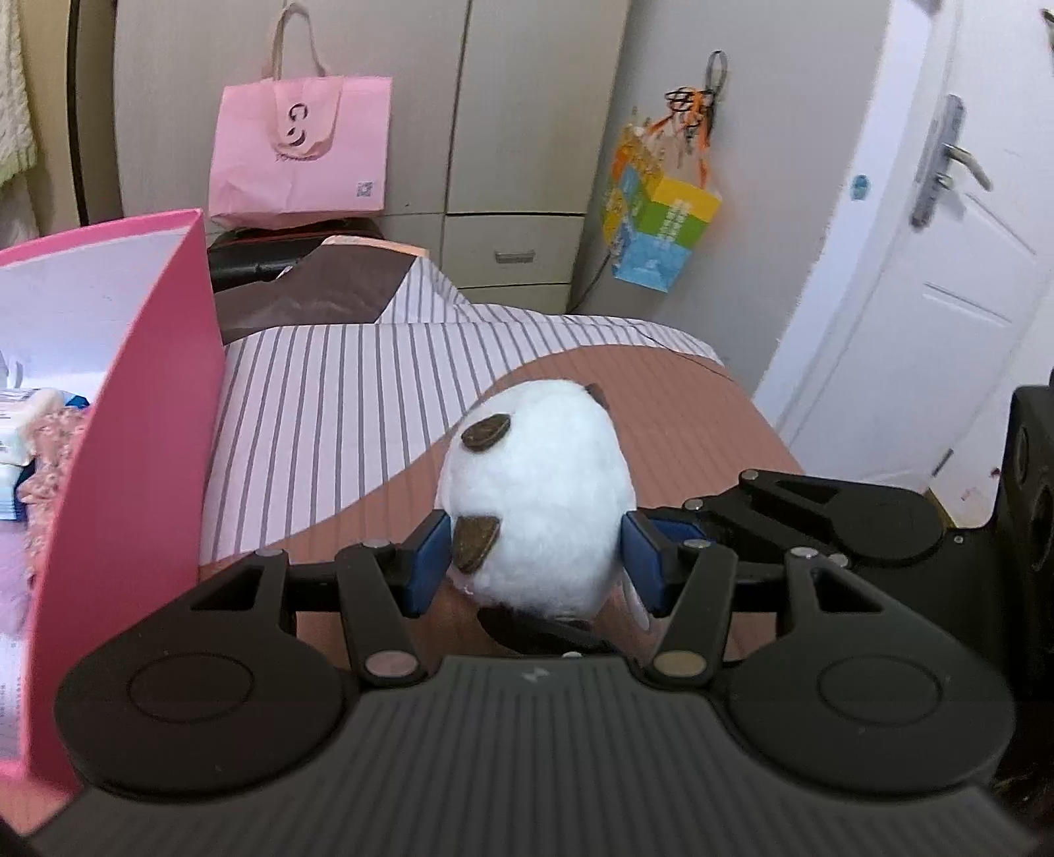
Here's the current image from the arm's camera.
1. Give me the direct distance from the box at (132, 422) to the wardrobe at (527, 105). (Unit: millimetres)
approx 1009 mm
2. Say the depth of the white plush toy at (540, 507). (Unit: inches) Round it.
The camera is 6 in from the white plush toy at (540, 507).
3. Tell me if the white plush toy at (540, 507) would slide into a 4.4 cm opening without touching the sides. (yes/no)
no
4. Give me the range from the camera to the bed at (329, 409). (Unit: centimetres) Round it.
It's about 28 cm away.
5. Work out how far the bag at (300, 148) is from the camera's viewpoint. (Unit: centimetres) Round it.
I'd estimate 69 cm.
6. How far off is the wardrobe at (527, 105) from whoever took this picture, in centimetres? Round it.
90 cm, roughly.
